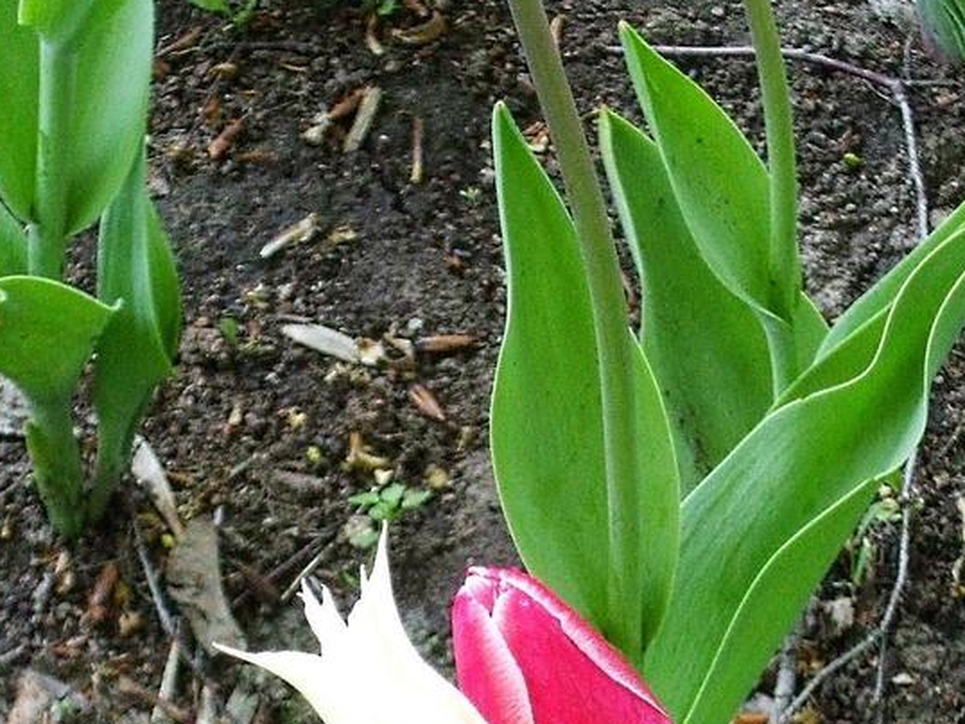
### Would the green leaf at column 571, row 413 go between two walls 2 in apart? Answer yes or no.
yes

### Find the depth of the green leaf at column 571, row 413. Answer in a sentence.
The range from the camera to the green leaf at column 571, row 413 is 29.0 in.

